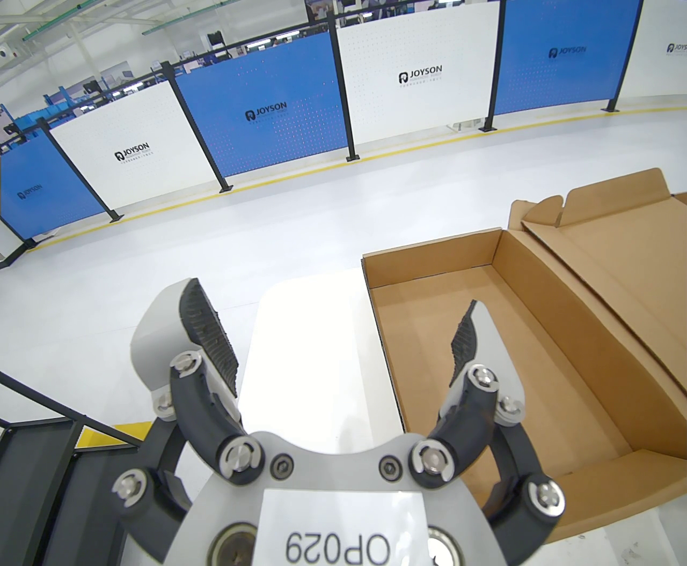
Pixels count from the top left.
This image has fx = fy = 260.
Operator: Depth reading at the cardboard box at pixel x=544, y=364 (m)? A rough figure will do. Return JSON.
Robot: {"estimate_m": 0.3}
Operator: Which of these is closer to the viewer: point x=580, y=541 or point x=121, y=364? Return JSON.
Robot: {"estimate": "point x=580, y=541"}
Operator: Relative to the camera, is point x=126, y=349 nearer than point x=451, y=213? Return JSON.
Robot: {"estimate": true}
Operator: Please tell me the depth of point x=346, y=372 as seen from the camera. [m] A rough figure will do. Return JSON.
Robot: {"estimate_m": 0.3}
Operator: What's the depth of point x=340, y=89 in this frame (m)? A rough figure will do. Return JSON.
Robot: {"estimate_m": 2.2}
